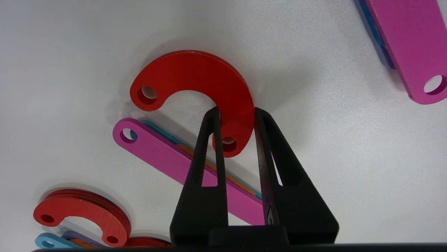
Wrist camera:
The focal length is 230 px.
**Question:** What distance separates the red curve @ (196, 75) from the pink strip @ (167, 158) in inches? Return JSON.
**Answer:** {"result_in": 2.1}

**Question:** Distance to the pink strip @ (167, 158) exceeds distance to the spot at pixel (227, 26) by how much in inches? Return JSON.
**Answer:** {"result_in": 1.0}

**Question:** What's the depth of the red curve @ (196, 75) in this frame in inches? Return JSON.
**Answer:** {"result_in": 4.3}

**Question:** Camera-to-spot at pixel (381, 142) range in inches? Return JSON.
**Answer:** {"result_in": 5.1}

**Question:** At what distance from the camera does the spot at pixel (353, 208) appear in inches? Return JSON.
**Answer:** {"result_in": 6.2}

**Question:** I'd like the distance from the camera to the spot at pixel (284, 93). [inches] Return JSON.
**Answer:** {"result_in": 4.7}

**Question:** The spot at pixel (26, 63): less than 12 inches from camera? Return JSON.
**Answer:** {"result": true}

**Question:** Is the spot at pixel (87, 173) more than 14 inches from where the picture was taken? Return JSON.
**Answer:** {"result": false}

